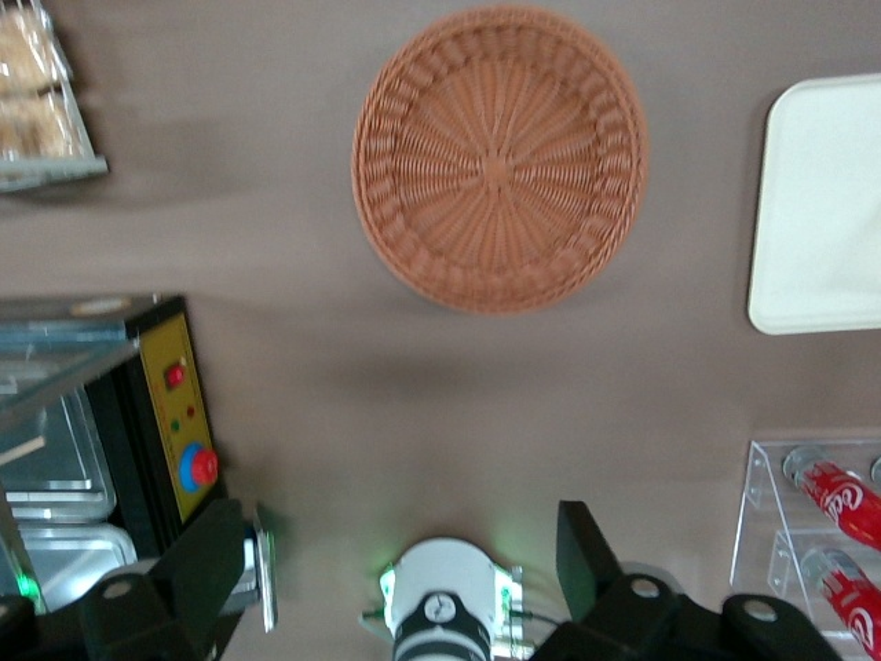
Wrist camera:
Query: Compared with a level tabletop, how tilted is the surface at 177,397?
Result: 88°
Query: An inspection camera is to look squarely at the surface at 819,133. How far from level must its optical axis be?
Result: 89°
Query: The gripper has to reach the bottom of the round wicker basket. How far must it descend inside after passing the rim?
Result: 4.6 cm
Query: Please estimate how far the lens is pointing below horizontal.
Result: 71°
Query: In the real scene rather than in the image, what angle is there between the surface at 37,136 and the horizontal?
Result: 5°
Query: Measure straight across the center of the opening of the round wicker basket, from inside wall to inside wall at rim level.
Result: 27.5 cm
